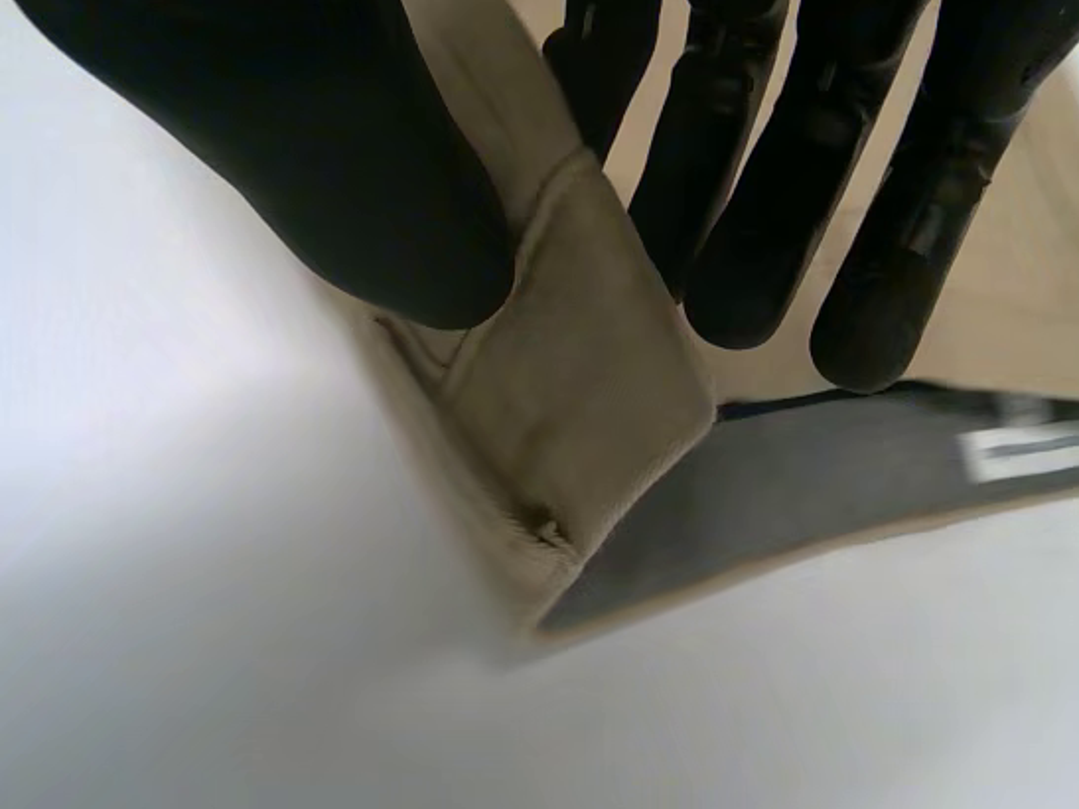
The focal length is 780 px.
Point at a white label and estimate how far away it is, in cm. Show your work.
Position in the image: (1036, 448)
Endpoints: (1040, 425), (1047, 472)
Apparent size = √((1047 - 1040)² + (472 - 425)²) = 48 px
Actual size ≈ 1.7 cm
Depth = focal length × actual size / apparent size = 780 × 1.7 / 48 = 27.6 cm
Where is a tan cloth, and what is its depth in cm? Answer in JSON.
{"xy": [1014, 326], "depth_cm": 29.5}
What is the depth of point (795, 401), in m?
0.241
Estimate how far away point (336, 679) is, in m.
0.172
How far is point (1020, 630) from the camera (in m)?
0.237
